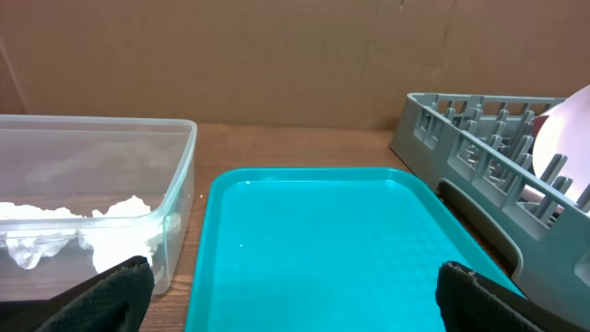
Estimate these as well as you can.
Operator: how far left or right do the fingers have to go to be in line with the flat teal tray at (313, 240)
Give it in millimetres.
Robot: right: 20
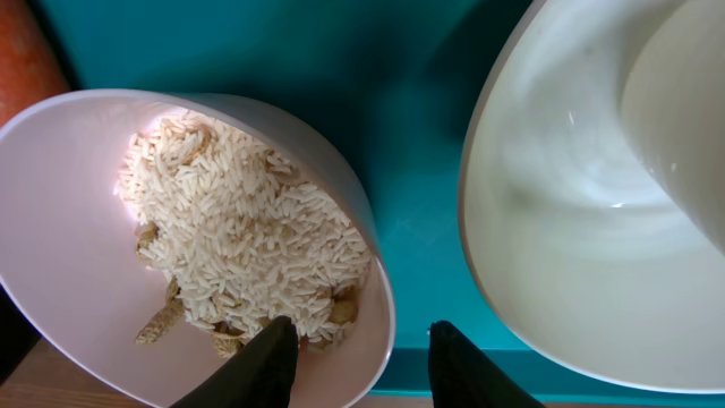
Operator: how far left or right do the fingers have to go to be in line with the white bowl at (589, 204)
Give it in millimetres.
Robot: right: 75
